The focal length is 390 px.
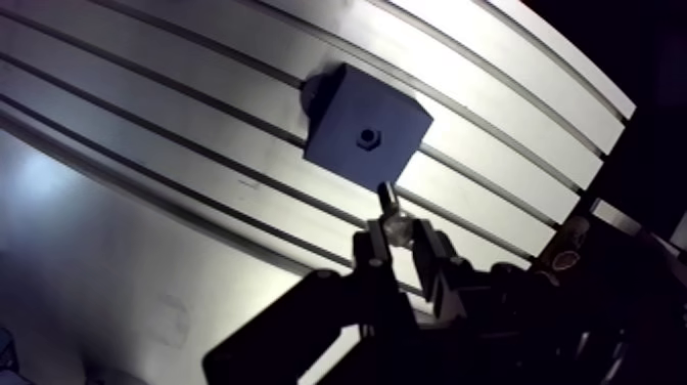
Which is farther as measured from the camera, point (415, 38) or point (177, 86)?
point (177, 86)

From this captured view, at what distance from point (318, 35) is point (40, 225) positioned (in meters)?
0.405

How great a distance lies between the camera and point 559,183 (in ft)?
1.245

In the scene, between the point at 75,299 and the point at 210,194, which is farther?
the point at 75,299

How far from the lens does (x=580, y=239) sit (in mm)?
1435

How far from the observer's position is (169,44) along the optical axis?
32.5 centimetres

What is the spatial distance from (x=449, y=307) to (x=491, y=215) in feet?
1.001

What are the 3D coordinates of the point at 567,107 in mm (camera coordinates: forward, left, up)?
(341, -245, 92)

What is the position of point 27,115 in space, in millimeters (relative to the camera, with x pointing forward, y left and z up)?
(352, 352, 95)

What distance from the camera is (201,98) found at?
35.3 cm

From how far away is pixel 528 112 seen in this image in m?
0.347

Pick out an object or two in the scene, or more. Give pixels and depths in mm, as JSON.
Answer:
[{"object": "bolt", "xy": [386, 202], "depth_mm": 198}, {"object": "blue block", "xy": [363, 128], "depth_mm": 289}]

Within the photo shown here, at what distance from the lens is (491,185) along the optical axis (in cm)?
38.9

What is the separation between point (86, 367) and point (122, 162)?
38.4 cm

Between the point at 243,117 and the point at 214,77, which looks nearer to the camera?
the point at 214,77

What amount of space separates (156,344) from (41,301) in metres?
0.199

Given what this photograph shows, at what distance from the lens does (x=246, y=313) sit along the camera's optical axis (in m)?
0.446

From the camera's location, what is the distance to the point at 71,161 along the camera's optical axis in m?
0.368
